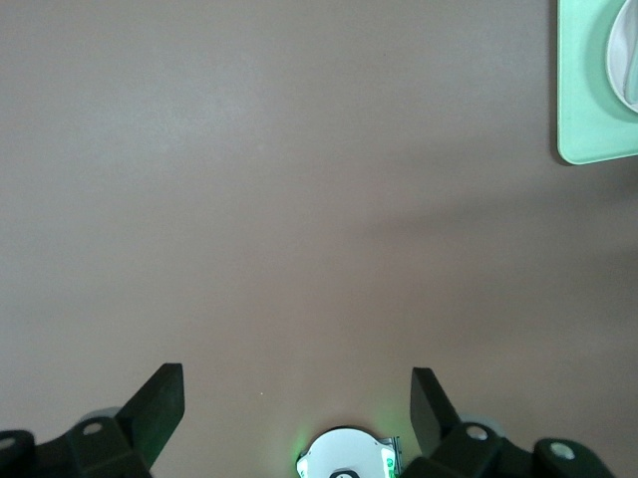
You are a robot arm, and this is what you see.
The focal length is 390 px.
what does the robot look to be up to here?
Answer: unclear, maybe tabletop pick and place
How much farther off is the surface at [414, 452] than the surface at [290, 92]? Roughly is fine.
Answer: 18 centimeters.
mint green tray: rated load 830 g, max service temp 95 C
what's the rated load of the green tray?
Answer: 830 g
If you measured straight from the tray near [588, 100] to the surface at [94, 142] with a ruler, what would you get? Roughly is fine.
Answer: 74 centimeters.
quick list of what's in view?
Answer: gripper fingers, mint green tray, white dish, white device, plain surface
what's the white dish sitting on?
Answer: the mint green tray
